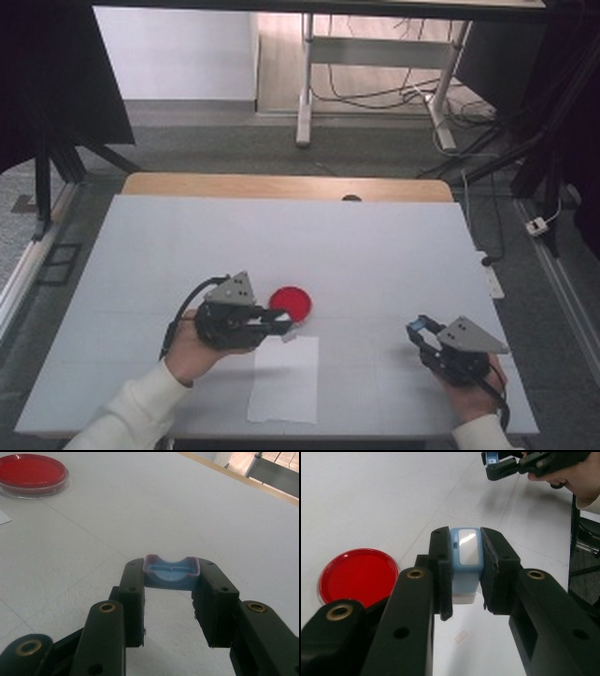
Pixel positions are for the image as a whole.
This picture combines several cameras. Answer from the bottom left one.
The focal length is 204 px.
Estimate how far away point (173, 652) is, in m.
0.138
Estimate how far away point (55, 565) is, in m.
0.166
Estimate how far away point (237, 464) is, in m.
2.371
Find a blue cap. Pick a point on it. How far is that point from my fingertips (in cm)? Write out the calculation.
Where the fingertips would meet: pixel (166, 575), depth ≈ 11.2 cm
Blue cap: pixel (170, 572), depth ≈ 8.2 cm
Ahead = object depth - fingertip depth = 8.2 - 11.2 = -3.0 cm
Right of the fingertips ≈ -0.1 cm
Down from the fingertips ≈ -0.3 cm
Straight-line distance = sqrt(ahead^2 + right^2 + down^2) = sqrt((-3.0)^2 + (-0.1)^2 + (-0.3)^2) = 3.0 cm
